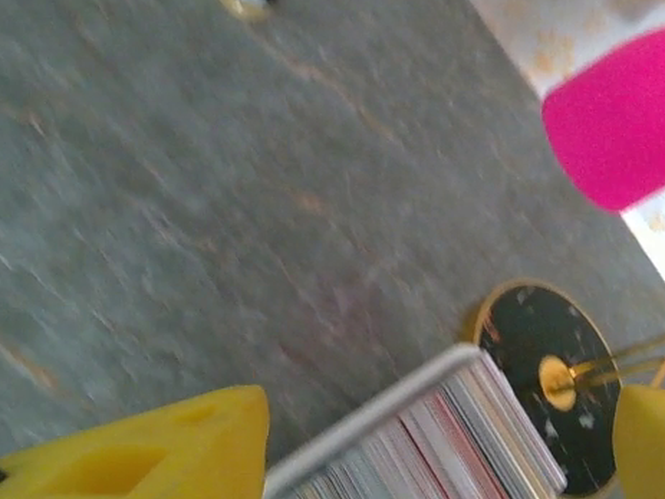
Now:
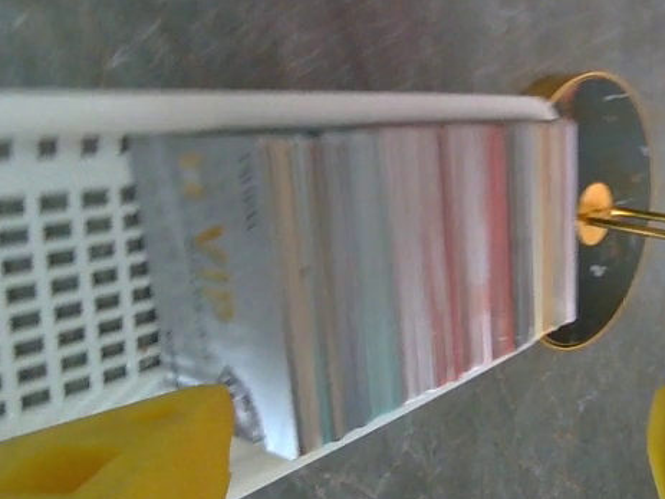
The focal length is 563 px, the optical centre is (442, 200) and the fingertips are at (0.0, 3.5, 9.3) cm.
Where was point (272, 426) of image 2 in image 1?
out of view
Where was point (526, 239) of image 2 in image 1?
[494, 445]
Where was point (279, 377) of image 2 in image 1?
out of view
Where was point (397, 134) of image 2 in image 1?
[372, 438]
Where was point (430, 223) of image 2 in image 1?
[420, 478]
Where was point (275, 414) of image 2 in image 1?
out of view
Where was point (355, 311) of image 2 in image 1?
out of view
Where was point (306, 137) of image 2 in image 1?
[318, 475]
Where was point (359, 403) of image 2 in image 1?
out of view
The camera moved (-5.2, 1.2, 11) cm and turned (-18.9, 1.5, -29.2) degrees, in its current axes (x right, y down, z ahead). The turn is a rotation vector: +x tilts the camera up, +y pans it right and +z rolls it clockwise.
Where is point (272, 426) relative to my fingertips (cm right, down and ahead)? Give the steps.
Match in image 1: out of view, so can't triangulate
Depth by eye: about 14.6 cm
Right of the camera = (x - centre x) * depth / focal length = (272 - 442) * 14.6 / 563 = -4.4 cm
Down from the camera = (y - centre y) * depth / focal length = (426 - 200) * 14.6 / 563 = 5.9 cm
Offset = (right, down, depth) - fingertips = (-4.4, 5.9, 14.6) - (0.0, 3.5, 9.3) = (-4.4, 2.4, 5.3) cm
Between the fingers? no
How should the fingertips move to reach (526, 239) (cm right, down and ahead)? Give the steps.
Match in image 1: (494, 445)
Lens distortion: small
Without the rotation = (494, 445) rotated by (18.9, -1.5, 29.2) degrees = (404, 244)
Disparity in x = 404 - 526 = -122 px
Pixels from centre = 404 - 442 = -38 px
Depth = (focal length * move right - pixels from centre * move ahead) / disparity = (563 * (-5.2) - (-38) * 11) / (-122) = (-2927.6 - (-418)) / (-122) = -2509.6 / (-122) = 20.6 cm
Right of the camera = (x - centre x) * depth / focal length = (526 - 442) * 20.6 / 563 = 3.1 cm
Down from the camera = (y - centre y) * depth / focal length = (239 - 200) * 20.6 / 563 = 1.4 cm
Offset = (right, down, depth) - fingertips = (3.1, 1.4, 20.6) - (0.0, 3.5, 9.3) = (3.1, -2.1, 11.3) cm
Between the fingers? no
